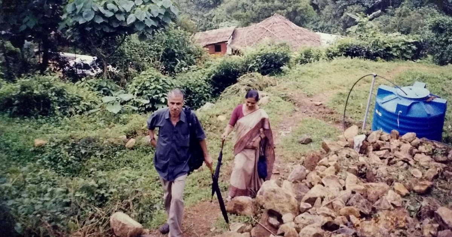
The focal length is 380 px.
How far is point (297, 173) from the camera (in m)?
4.527
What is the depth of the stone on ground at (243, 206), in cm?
391.0
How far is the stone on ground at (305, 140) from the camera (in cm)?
626.2
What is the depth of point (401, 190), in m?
3.801
